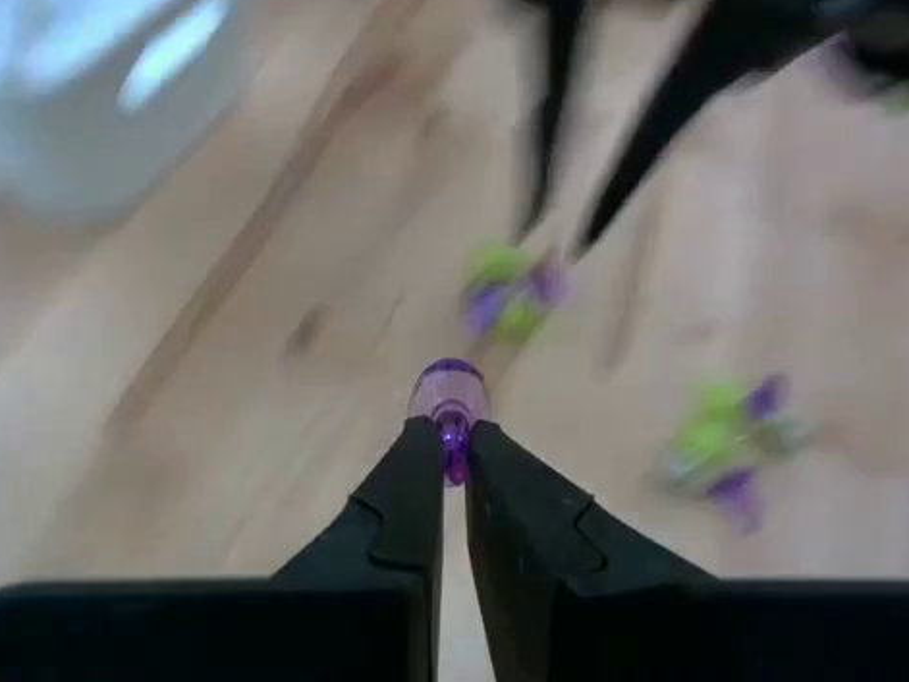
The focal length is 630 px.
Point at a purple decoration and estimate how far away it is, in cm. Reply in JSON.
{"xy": [732, 491], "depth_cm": 24.8}
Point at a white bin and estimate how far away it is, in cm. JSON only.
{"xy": [64, 82], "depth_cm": 19.4}
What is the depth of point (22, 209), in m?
0.260
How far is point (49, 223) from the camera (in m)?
0.259
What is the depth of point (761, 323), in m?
0.292
